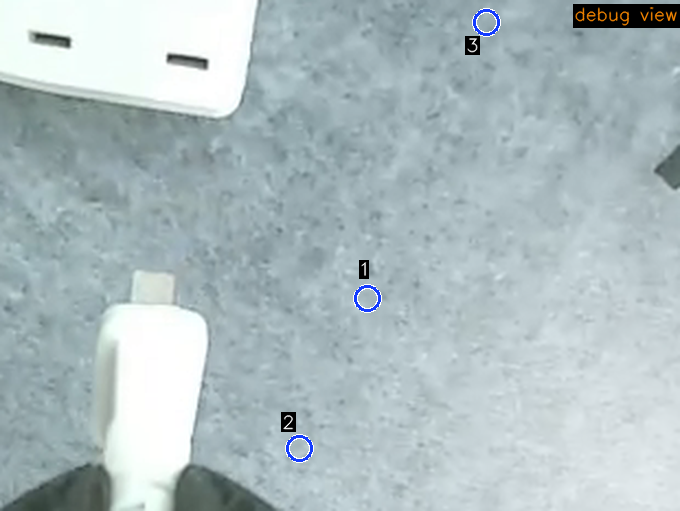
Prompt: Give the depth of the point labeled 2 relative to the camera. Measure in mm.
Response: 223

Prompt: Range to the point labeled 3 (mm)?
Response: 187

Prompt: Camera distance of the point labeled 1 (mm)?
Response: 208

